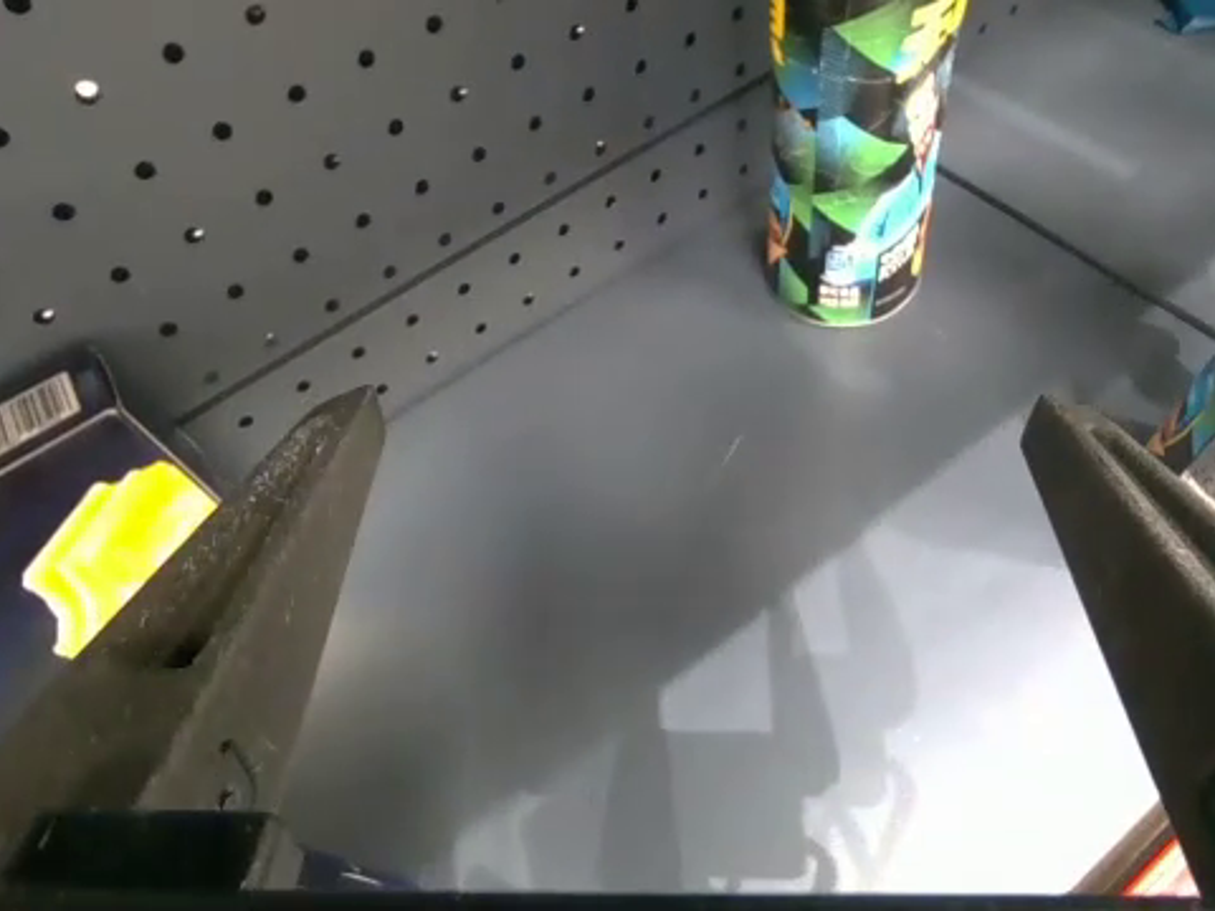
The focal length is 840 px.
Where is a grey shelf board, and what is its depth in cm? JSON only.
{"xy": [715, 669], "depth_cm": 28.4}
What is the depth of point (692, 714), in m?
0.276
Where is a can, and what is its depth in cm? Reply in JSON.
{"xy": [859, 49], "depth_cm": 25.4}
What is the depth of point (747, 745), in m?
0.269
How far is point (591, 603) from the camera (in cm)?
30.2
